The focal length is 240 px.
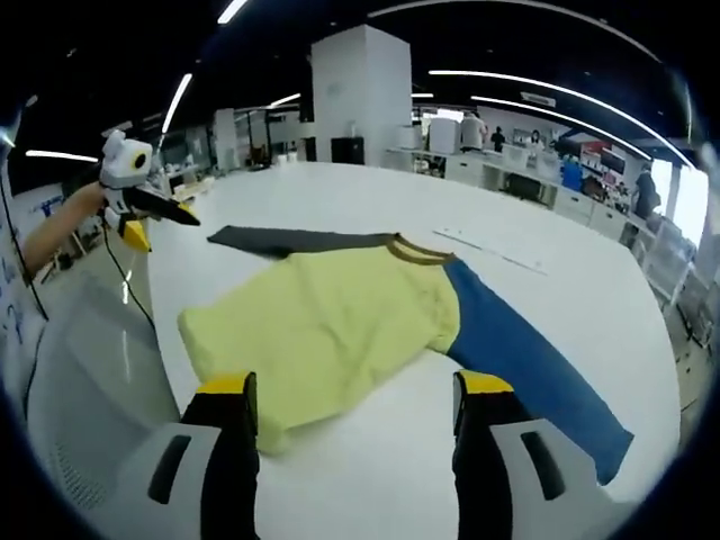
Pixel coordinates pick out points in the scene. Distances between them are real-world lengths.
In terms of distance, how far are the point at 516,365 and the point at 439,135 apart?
8.223 feet

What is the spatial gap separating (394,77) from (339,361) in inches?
138.26

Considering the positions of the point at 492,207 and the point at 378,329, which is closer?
the point at 378,329

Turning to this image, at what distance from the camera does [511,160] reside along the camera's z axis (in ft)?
5.625

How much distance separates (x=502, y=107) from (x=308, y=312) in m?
7.152

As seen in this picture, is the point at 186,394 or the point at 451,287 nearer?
the point at 186,394

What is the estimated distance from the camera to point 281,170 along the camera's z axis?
4.456ft

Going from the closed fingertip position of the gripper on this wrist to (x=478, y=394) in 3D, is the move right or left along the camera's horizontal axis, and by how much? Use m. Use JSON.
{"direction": "right", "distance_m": 0.038}

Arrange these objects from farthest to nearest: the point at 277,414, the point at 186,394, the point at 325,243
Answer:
1. the point at 325,243
2. the point at 186,394
3. the point at 277,414

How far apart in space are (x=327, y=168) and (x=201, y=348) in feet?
4.065

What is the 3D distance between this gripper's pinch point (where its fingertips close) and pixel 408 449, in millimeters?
114

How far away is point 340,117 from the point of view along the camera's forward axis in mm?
2706

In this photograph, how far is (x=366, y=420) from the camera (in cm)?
19.2

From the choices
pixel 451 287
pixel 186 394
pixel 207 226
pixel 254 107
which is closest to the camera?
pixel 186 394

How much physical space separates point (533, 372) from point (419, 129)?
277.7 cm

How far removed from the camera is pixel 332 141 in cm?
268.4

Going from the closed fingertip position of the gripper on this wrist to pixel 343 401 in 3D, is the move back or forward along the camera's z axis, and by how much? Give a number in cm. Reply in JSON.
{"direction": "forward", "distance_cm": 7.8}

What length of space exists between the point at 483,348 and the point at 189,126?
6.882 m

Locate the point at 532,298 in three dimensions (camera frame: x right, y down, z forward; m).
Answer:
(0.296, 0.046, 0.315)

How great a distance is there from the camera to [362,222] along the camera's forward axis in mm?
576

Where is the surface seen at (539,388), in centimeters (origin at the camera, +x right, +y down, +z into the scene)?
(20.9, 13.4, 18.5)

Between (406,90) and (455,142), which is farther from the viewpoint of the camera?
(406,90)

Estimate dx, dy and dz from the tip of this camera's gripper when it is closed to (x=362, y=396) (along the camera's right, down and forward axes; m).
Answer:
(-0.004, 0.068, 0.084)

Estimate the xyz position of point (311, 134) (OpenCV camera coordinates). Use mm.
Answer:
(-709, -2193, 3333)

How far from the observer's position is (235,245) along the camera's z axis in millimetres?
496

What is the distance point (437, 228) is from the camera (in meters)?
0.537

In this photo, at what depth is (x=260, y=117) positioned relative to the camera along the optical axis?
17.028ft
